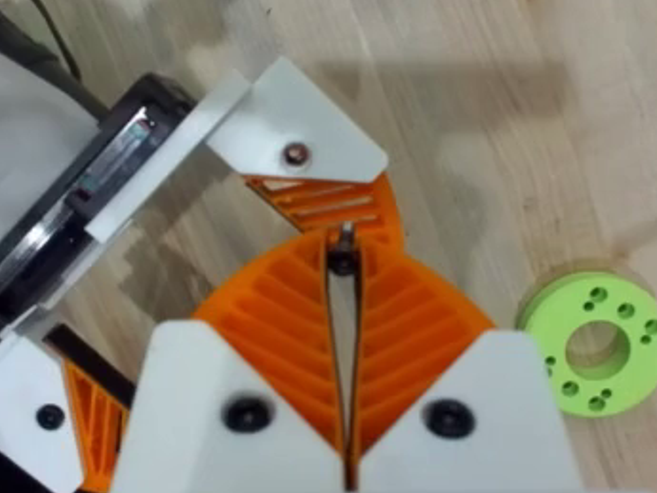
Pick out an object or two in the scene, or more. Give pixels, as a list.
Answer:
- thin dark screw (339, 252)

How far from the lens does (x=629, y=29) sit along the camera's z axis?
1.277 feet

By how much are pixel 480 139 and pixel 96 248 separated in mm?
239

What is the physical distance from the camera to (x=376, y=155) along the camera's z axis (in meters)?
0.241

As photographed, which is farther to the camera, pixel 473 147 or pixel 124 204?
pixel 473 147

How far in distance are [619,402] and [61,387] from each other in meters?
0.322

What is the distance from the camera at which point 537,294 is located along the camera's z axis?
1.389ft

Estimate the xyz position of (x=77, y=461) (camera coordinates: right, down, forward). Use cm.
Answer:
(-9.3, 8.0, 25.9)

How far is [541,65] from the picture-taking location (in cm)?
39.5

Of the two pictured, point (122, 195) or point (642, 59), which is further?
point (642, 59)

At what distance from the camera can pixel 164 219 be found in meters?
0.425

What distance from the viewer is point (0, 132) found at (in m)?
0.193

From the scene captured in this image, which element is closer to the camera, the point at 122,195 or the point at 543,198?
the point at 122,195

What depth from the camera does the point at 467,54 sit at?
394mm

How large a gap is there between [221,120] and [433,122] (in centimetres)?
20.6

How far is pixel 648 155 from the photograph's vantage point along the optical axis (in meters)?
0.405

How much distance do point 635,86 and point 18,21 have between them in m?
0.354

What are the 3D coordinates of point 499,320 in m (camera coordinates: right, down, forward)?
(0.106, 0.046, 0.432)
